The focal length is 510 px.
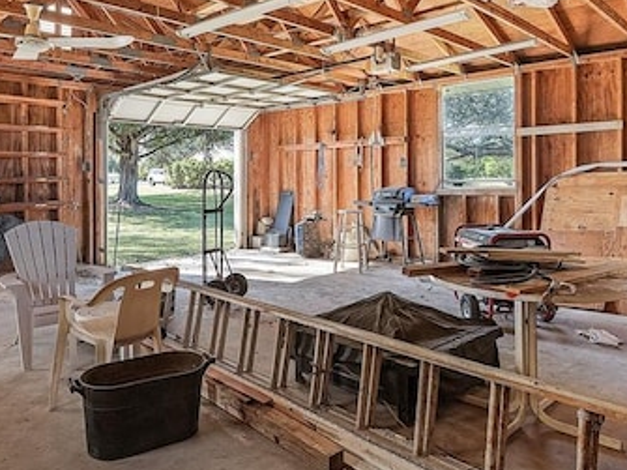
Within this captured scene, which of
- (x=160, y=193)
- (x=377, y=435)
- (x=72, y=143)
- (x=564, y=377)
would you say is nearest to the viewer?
(x=377, y=435)

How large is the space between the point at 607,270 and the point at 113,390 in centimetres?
239

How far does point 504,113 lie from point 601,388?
4483 mm

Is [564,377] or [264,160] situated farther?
[264,160]

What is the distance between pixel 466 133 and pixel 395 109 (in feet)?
4.06

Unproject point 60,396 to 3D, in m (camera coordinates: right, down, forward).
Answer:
(-1.59, 0.99, 3.12)

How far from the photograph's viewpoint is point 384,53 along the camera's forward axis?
553 centimetres

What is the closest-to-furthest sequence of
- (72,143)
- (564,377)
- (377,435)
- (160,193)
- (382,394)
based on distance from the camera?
(377,435) → (382,394) → (564,377) → (72,143) → (160,193)

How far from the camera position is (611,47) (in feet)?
19.7

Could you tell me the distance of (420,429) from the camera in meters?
2.37

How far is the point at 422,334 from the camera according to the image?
3083mm

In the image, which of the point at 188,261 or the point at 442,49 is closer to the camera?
the point at 442,49

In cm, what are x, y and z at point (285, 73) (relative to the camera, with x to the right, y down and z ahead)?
(-42, -230, 698)

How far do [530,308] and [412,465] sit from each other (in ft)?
2.93

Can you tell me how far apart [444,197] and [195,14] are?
4523 mm

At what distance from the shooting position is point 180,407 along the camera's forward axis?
261 centimetres

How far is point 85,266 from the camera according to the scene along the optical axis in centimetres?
712

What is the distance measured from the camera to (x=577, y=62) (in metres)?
6.15

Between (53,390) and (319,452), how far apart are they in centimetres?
163

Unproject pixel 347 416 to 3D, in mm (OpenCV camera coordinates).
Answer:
(160, 944, 2782)

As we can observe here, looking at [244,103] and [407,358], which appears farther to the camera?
[244,103]

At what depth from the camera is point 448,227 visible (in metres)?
7.60

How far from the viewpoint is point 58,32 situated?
4.78 metres
